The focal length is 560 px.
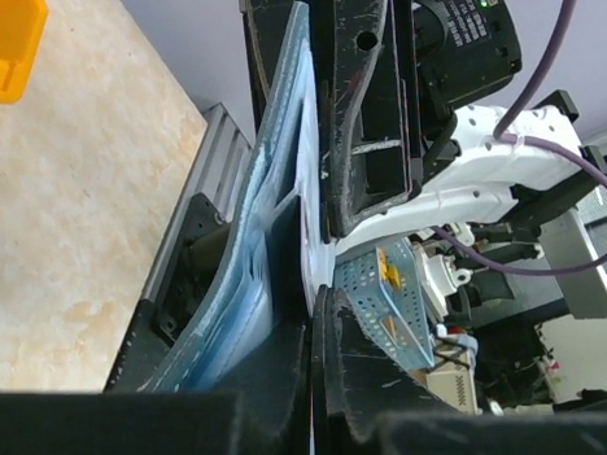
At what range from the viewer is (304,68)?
13.3 centimetres

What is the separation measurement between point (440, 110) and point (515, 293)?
13.728 feet

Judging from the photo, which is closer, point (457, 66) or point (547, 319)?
point (457, 66)

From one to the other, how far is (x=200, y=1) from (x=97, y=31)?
0.163m

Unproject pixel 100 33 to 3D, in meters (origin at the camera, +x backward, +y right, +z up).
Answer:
(-0.573, -0.206, 0.197)

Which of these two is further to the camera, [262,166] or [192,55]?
[192,55]

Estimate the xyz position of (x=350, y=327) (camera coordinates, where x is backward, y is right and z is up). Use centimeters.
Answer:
(-11.4, 1.0, -2.0)

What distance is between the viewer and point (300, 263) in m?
0.122

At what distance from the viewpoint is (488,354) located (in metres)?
4.276

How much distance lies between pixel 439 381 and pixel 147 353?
8.878 feet

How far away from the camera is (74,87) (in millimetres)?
497

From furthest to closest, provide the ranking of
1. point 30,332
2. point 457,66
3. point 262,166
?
point 30,332 > point 457,66 > point 262,166

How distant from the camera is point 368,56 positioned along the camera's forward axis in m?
0.202

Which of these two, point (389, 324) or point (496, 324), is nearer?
point (389, 324)

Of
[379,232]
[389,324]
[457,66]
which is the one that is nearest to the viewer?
[457,66]

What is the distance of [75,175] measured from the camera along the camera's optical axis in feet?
1.483

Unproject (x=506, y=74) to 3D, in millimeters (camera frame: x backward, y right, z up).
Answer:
(-303, 111, 84)

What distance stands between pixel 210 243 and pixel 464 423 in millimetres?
501

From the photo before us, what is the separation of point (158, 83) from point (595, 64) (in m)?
0.562

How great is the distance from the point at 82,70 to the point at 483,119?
14.08 inches

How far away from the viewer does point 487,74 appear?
0.988 ft

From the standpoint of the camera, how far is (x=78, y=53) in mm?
523

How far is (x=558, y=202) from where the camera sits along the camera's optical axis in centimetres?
51.8
